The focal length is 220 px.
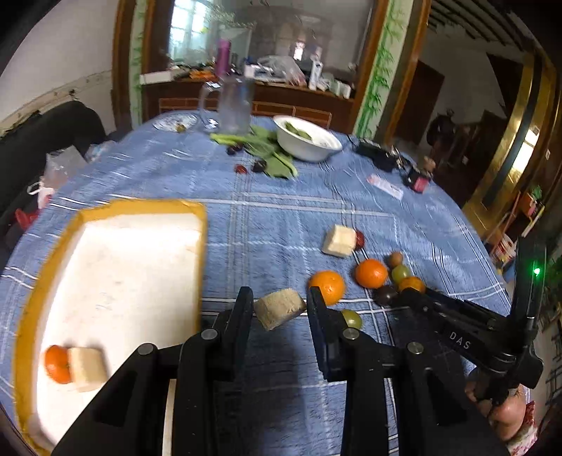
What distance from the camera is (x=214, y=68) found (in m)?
0.87

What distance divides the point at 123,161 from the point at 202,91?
0.22m

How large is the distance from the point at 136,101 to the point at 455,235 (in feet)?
5.76

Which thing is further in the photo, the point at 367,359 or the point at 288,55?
the point at 288,55

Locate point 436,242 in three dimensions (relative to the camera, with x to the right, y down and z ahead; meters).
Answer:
(0.282, 0.011, 0.317)

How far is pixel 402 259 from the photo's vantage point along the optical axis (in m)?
0.25

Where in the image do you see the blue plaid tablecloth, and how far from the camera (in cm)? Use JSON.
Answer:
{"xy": [281, 217], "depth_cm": 28.5}

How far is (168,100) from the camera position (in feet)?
2.99

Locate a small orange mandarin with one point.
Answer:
[56,363]

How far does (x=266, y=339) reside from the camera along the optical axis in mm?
172

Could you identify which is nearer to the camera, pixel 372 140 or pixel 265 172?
pixel 265 172

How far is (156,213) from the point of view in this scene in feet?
0.70

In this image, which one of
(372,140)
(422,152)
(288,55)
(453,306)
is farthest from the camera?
(422,152)

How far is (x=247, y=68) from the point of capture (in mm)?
892

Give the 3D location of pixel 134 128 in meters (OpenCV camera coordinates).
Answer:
(-1.055, -0.779, 1.151)

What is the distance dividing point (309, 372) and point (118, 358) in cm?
16.8

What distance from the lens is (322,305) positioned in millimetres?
98

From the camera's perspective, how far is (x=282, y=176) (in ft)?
1.14

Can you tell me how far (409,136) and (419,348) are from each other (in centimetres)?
517.6
